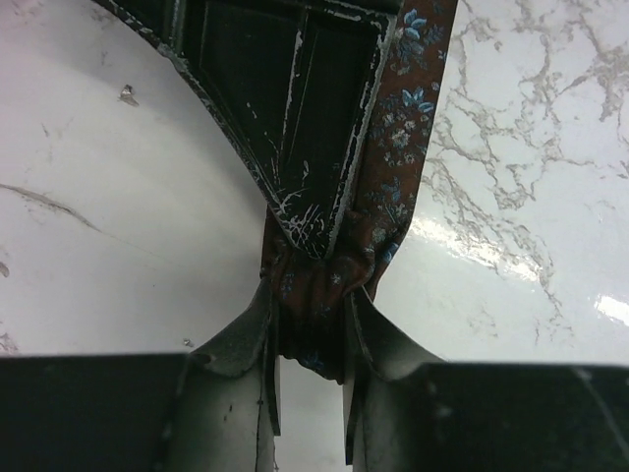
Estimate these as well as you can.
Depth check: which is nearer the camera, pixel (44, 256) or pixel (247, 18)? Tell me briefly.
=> Pixel (247, 18) is nearer.
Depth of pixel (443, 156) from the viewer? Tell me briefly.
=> 16.2 cm from the camera.
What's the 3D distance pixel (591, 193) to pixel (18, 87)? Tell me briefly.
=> ~24.3 cm
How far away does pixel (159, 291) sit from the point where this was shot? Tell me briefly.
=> Roughly 15.4 cm from the viewpoint.
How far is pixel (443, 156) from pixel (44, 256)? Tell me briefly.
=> Estimated: 16.7 cm.
